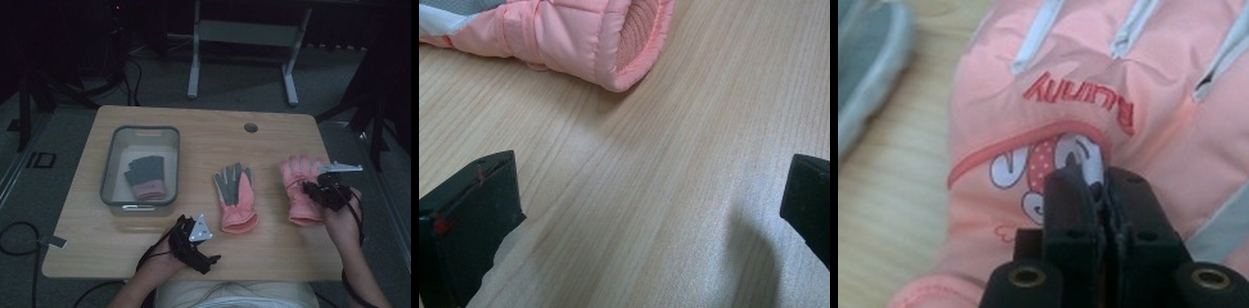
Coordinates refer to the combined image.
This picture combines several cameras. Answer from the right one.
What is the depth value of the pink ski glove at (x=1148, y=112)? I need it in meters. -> 0.138 meters.
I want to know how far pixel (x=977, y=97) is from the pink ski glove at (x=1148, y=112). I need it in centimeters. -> 5.8 centimeters.
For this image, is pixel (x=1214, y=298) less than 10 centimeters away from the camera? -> Yes.
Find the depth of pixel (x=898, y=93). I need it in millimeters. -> 246 millimeters.
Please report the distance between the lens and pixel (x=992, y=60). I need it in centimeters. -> 16.4 centimeters.
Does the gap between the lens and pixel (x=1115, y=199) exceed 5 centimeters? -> Yes.
